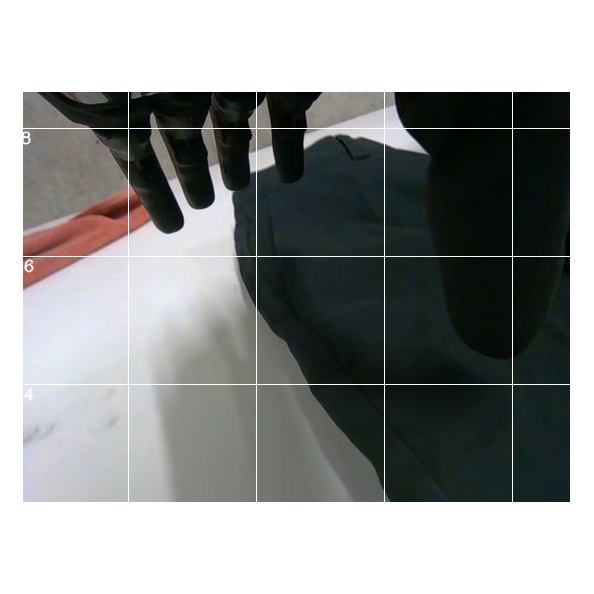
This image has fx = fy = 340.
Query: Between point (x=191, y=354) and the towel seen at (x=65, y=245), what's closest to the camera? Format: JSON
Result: {"estimate": "point (x=191, y=354)"}
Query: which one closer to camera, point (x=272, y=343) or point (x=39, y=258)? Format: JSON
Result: {"estimate": "point (x=272, y=343)"}
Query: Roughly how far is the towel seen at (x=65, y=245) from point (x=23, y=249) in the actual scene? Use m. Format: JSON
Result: {"estimate_m": 0.05}
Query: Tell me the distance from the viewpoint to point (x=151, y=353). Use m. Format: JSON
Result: {"estimate_m": 0.22}
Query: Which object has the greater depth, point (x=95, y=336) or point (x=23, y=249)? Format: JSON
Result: {"estimate": "point (x=23, y=249)"}
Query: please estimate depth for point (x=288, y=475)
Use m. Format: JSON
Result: {"estimate_m": 0.14}
